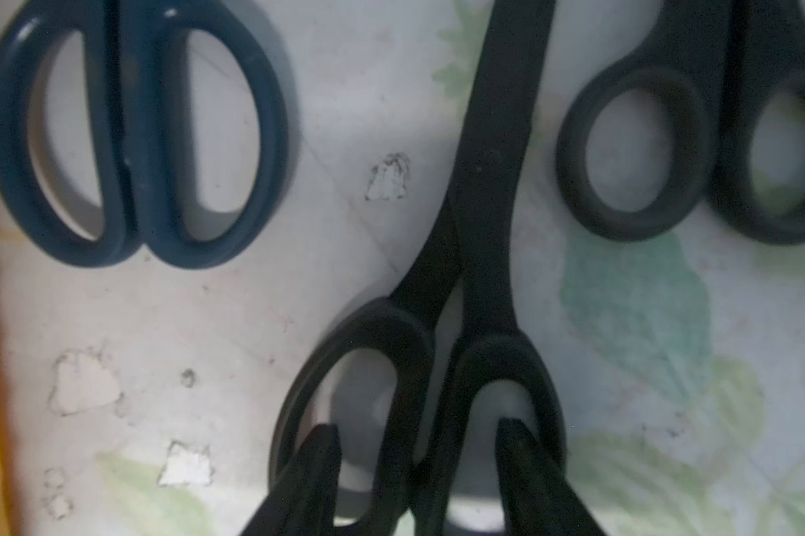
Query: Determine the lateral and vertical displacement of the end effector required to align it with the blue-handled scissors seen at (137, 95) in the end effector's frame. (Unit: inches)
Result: Left by 2.3 in and up by 3.0 in
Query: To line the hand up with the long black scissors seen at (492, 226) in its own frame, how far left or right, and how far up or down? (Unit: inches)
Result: Right by 0.8 in and up by 1.9 in
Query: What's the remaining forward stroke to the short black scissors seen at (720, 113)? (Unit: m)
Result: 0.019 m
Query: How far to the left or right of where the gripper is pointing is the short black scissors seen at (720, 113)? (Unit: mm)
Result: Right by 67 mm
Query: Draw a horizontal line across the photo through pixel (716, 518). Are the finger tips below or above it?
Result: Above
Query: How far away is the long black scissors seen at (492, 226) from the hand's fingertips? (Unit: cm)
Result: 5.4 cm
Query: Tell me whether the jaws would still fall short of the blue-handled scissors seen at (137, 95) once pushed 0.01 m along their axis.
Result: Yes
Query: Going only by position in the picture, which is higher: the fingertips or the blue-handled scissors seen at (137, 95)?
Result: The blue-handled scissors seen at (137, 95)
